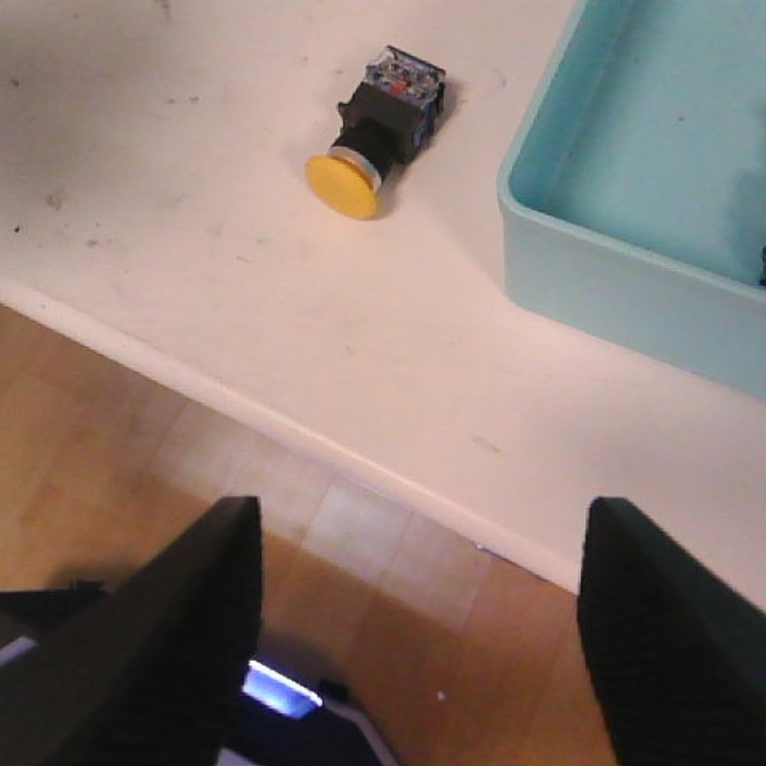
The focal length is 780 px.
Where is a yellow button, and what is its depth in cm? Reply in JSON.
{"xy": [335, 179], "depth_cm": 36.3}
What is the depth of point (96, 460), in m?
1.155
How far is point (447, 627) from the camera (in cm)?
109.9
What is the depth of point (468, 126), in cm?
40.1
